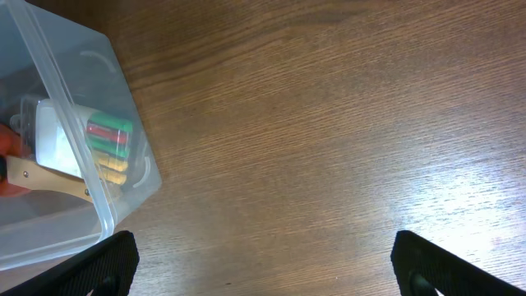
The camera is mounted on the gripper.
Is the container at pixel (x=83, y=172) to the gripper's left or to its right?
For the container at pixel (x=83, y=172), it's left.
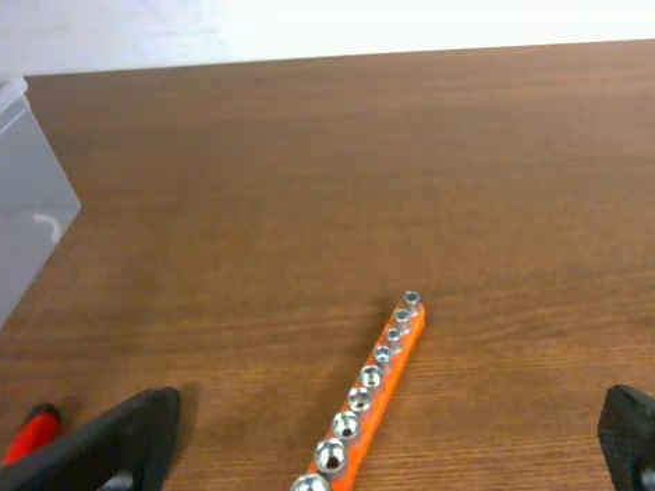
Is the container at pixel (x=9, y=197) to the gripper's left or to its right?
For the container at pixel (x=9, y=197), it's left.
